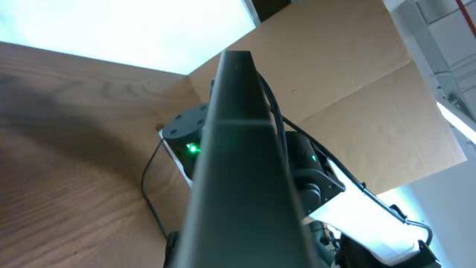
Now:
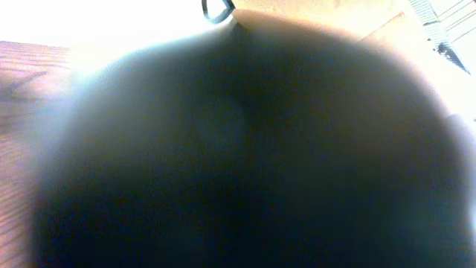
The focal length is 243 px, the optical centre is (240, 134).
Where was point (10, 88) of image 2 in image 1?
[51, 94]
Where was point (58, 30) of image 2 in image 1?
[99, 45]
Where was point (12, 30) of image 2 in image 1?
[63, 43]
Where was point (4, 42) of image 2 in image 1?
[54, 53]
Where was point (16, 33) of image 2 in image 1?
[65, 46]
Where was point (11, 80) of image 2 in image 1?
[54, 86]
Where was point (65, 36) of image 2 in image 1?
[103, 51]
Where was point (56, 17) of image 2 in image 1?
[100, 35]
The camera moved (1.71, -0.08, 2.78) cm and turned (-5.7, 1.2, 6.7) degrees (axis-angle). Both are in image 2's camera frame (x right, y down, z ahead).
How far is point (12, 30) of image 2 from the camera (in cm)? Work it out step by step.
Same point in image 1: (63, 43)
Lens distortion: small
Corrected for the turn = (63, 43) rotated by (5.7, -1.2, -6.7) degrees = (36, 36)
Parallax in x = 36 - 12 = 24 px
Pixels from centre = 36 - 240 = -204 px
Depth = (focal length · move right - pixels from centre · move ahead) / parallax = (243 · 1.71 - (-204) · 2.78) / 24 = (415.53 - (-567.12)) / 24 = 982.65 / 24 = 40.9 cm
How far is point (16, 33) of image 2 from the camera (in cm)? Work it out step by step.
Same point in image 1: (65, 46)
Lens distortion: small
Corrected for the turn = (65, 46) rotated by (5.7, -1.2, -6.7) degrees = (39, 39)
Parallax in x = 39 - 16 = 23 px
Pixels from centre = 39 - 240 = -201 px
Depth = (focal length · move right - pixels from centre · move ahead) / parallax = (243 · 1.71 - (-201) · 2.78) / 23 = (415.53 - (-558.78)) / 23 = 974.31 / 23 = 42.4 cm
